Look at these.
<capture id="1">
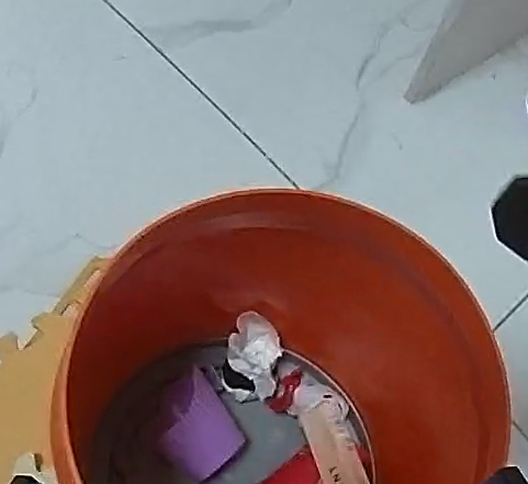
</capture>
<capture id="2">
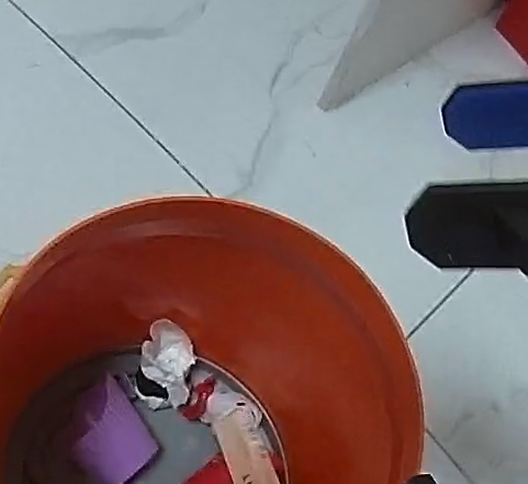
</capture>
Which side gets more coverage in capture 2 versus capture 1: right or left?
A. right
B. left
A
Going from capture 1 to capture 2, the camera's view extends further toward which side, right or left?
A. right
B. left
A
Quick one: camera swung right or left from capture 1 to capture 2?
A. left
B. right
B
